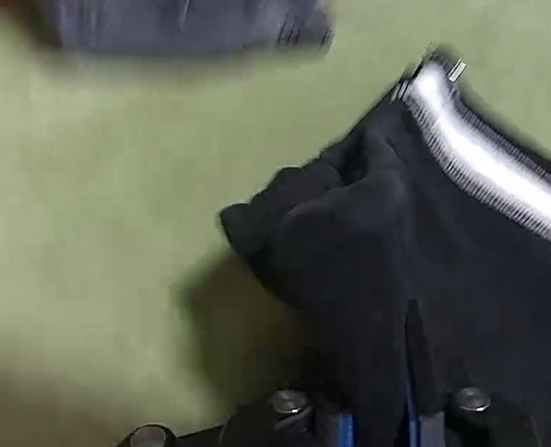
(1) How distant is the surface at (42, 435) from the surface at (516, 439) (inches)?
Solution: It comes to 4.7 in.
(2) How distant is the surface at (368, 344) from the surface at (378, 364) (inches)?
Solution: It comes to 0.2 in.
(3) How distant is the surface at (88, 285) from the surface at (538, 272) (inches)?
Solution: It comes to 7.0 in.
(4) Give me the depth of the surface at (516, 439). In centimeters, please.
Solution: Around 6.1 cm.
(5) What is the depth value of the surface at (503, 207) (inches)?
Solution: I'd estimate 7.4 in.
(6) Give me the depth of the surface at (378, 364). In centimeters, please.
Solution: Around 8.8 cm.
